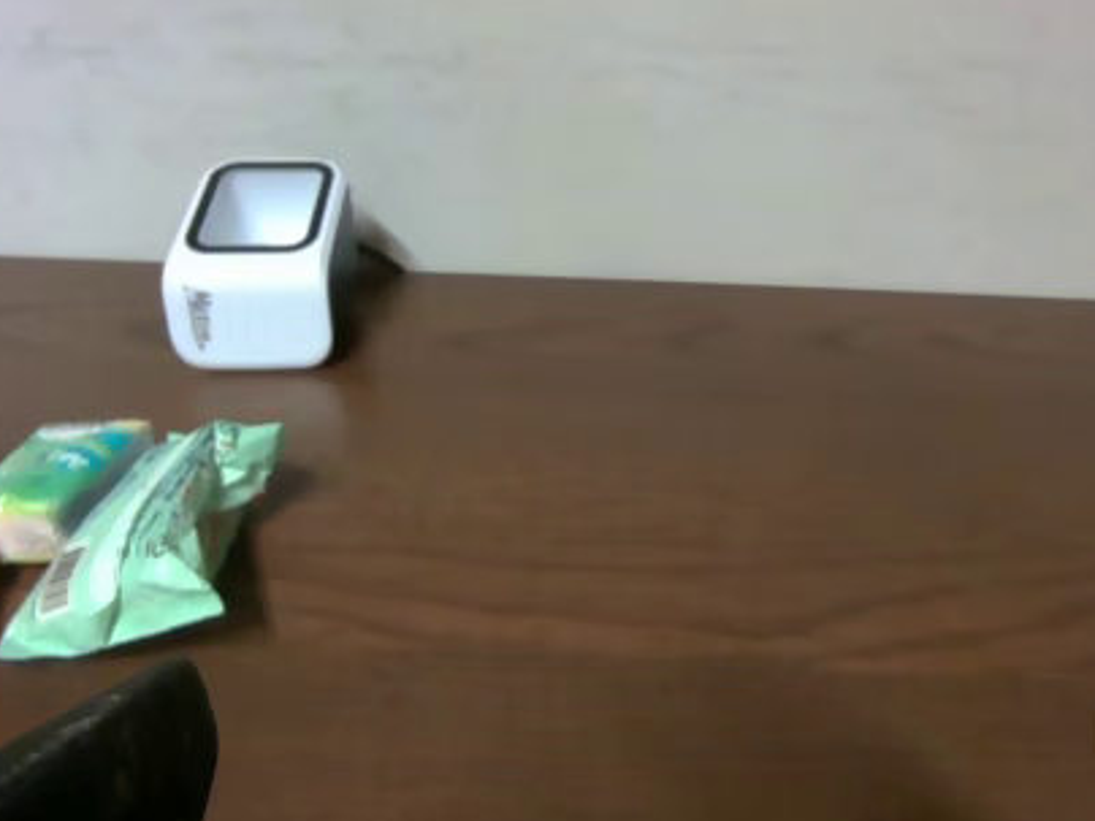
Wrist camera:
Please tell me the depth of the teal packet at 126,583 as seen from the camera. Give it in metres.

0.298

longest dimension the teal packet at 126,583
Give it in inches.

4.3

